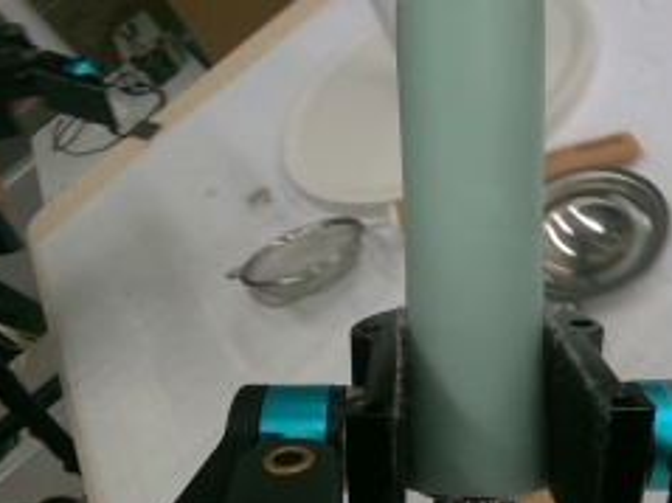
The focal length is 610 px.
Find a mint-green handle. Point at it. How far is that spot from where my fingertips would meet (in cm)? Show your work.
Where the fingertips would meet: at (456, 382), depth ≈ 11.2 cm
Mint-green handle: at (470, 40), depth ≈ 8.7 cm
Ahead = object depth − fingertip depth = 8.7 − 11.2 = -2.5 cm
Right of the fingertips ≈ 0.0 cm
Down from the fingertips ≈ -5.1 cm
Distance = √(ahead² + right² + down²) = √((-2.5)² + 0.0² + (-5.1)²) = 5.7 cm
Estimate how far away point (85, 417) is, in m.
0.360
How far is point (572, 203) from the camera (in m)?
0.272
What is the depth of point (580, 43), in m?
0.335
